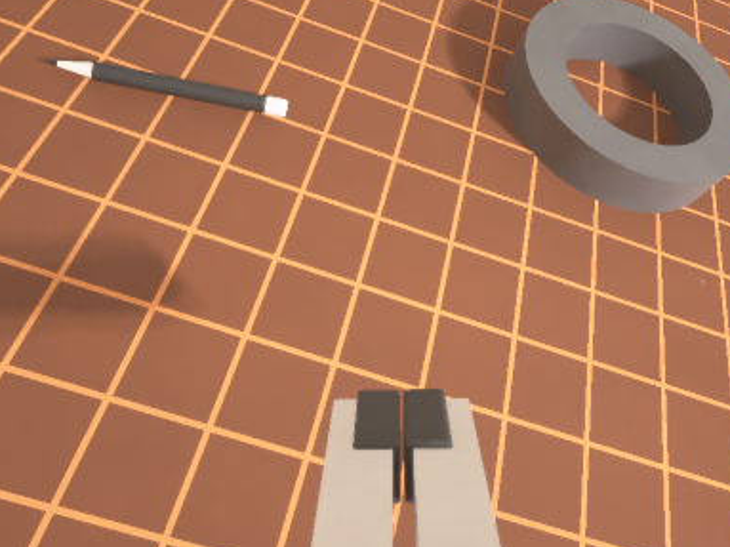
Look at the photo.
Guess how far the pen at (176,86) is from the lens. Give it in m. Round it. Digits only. 0.23
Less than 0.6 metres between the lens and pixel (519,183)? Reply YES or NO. YES
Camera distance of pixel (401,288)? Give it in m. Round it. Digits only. 0.22
